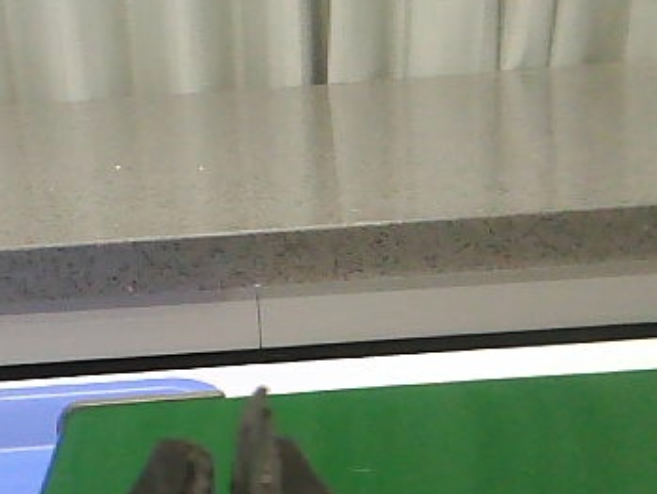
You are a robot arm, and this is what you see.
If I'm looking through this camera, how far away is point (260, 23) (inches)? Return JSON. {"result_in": 44.7}
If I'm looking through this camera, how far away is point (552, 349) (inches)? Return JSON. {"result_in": 25.1}
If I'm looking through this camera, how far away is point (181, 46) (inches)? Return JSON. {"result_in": 44.4}
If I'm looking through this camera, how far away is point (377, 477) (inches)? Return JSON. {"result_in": 14.5}
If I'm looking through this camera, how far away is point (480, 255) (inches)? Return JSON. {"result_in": 24.5}
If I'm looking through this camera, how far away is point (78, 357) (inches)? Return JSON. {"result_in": 24.3}
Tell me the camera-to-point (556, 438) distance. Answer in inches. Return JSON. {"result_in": 15.6}
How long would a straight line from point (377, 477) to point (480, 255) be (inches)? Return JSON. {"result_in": 11.0}
